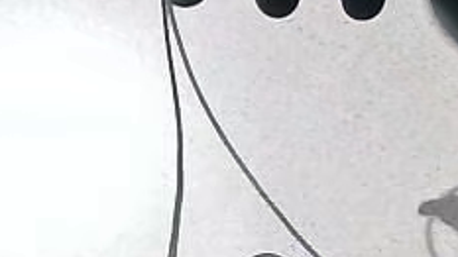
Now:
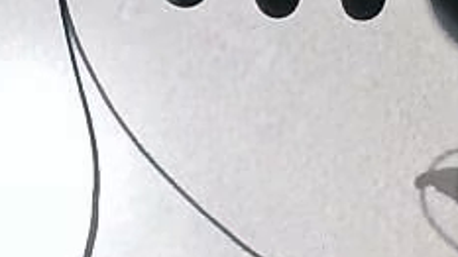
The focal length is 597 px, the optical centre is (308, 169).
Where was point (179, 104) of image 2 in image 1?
[260, 90]
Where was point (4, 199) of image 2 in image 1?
[82, 154]
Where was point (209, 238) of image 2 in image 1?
[268, 224]
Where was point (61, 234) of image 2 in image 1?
[130, 196]
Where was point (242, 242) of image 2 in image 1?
[300, 233]
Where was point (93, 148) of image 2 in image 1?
[172, 119]
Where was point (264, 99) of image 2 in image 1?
[342, 97]
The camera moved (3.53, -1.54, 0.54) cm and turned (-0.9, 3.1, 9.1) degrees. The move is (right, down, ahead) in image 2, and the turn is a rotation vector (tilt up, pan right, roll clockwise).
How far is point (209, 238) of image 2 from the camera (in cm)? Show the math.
Match in image 1: (268, 224)
Lens distortion: small
Without the rotation = (268, 224) rotated by (0.9, -3.1, -9.1) degrees = (244, 223)
Shift in x = 244 - 209 = 35 px
Pixels from centre = 244 - 308 = -64 px
Depth = (focal length * move right - pixels from centre * move ahead) / shift = (597 * 3.53 - (-64) * 0.54) / 35 = (2107.41 - (-34.56)) / 35 = 2141.97 / 35 = 61.2 cm
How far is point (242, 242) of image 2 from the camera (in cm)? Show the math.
Match in image 1: (300, 233)
Lens distortion: small
Without the rotation = (300, 233) rotated by (0.9, -3.1, -9.1) degrees = (277, 227)
Shift in x = 277 - 242 = 35 px
Pixels from centre = 277 - 308 = -31 px
Depth = (focal length * move right - pixels from centre * move ahead) / shift = (597 * 3.53 - (-31) * 0.54) / 35 = (2107.41 - (-16.74)) / 35 = 2124.15 / 35 = 60.7 cm
